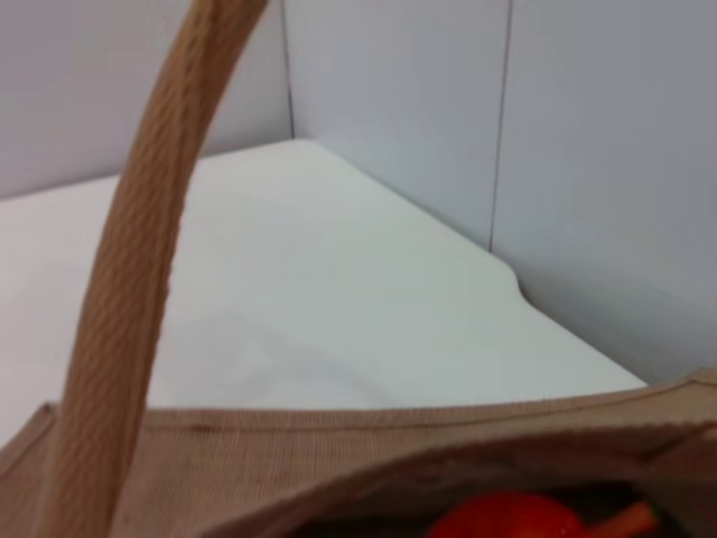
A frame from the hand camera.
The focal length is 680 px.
Give a pixel on the desk, and its distance along the optical axis in m. If it isn't there, say 'null'. (337, 290), 0.54 meters
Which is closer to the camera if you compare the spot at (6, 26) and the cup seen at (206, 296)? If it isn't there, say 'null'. null
how far between the spot at (415, 398) and the spot at (674, 26)
In m, please. Round it. Around 0.26 meters, point to point.
